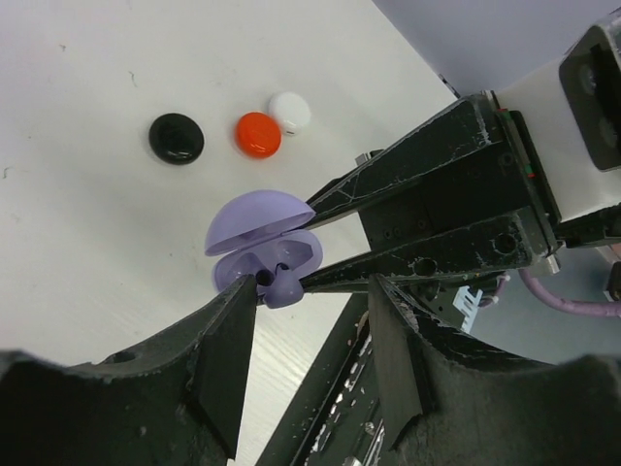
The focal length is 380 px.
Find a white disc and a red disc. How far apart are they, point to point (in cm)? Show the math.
White disc: pixel (289, 111), depth ≈ 40.8 cm
Red disc: pixel (258, 134), depth ≈ 38.3 cm
Gap in the image plane ≈ 4.3 cm
Depth gap = 40.8 − 38.3 = 2.5 cm
Total distance = √(gap in the image plane² + depth gap²) = √(4.3² + 2.5²) = 5.0 cm
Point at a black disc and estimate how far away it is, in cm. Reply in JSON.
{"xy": [177, 138], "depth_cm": 34.3}
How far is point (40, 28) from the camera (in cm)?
32.4
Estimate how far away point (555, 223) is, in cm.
14.9
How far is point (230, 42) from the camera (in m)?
0.41
